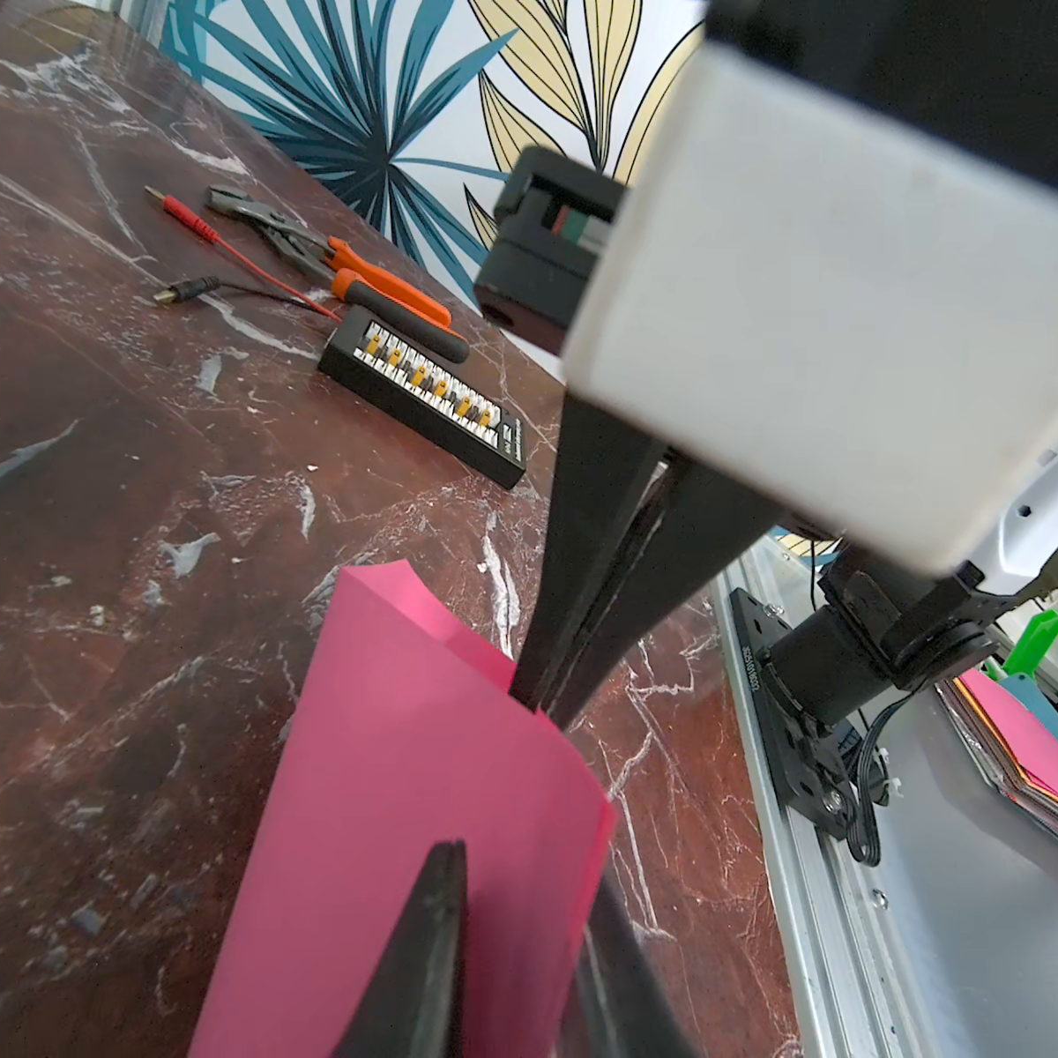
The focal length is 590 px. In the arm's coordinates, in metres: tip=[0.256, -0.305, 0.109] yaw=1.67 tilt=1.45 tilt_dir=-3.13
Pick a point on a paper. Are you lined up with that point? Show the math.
Paper: at (393, 778)
Going straight down, the gripper lands at: (507, 861)
Gap right in the picture ≈ -0.013 m
Gap up in the picture ≈ 0.019 m
Picture right, in the arm's axes = (cos(yaw), sin(yaw)) = (cos(1.67), sin(1.67)) = (-0.099, 0.995)
Picture up, in the arm's axes = (-sin(yaw), cos(yaw)) = (-0.995, -0.099)
Move = gap right * picture right + gap up * picture up = -0.013 * (-0.099, 0.995) + 0.019 * (-0.995, -0.099) = (-0.018, -0.015) m
Target = tip + move = (0.256, -0.305) + (-0.018, -0.015) = (0.238, -0.320) m
Length of the move = sqrt((-0.018)^2 + (-0.015)^2) = 0.023 m
Lined up (within 0.02 m)? 0.023 >= 0.02, so no
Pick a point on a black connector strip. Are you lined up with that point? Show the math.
Black connector strip: at (429, 394)
Going straight down, the gripper lands at: (507, 861)
Gap right in the picture ≈ -0.007 m
Gap up in the picture ≈ 0.310 m
Picture right, in the arm's axes = (cos(yaw), sin(yaw)) = (cos(1.67), sin(1.67)) = (-0.099, 0.995)
Picture up, in the arm's axes = (-sin(yaw), cos(yaw)) = (-0.995, -0.099)
Move = gap right * picture right + gap up * picture up = -0.007 * (-0.099, 0.995) + 0.310 * (-0.995, -0.099) = (-0.308, -0.038) m
Target = tip + move = (0.256, -0.305) + (-0.308, -0.038) = (-0.052, -0.343) m
Length of the move = sqrt((-0.308)^2 + (-0.038)^2) = 0.310 m
Lined up (within 0.02 m)? 0.310 >= 0.02, so no
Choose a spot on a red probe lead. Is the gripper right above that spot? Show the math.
Red probe lead: at (183, 215)
Going straight down, the gripper lands at: (507, 861)
Gap right in the picture ≈ -0.184 m
Gap up in the picture ≈ 0.359 m
Picture right, in the arm's axes = (cos(yaw), sin(yaw)) = (cos(1.67), sin(1.67)) = (-0.099, 0.995)
Picture up, in the arm's axes = (-sin(yaw), cos(yaw)) = (-0.995, -0.099)
Move = gap right * picture right + gap up * picture up = -0.184 * (-0.099, 0.995) + 0.359 * (-0.995, -0.099) = (-0.339, -0.219) m
Target = tip + move = (0.256, -0.305) + (-0.339, -0.219) = (-0.083, -0.524) m
Length of the move = sqrt((-0.339)^2 + (-0.219)^2) = 0.404 m
Lined up (within 0.02 m)? 0.404 >= 0.02, so no
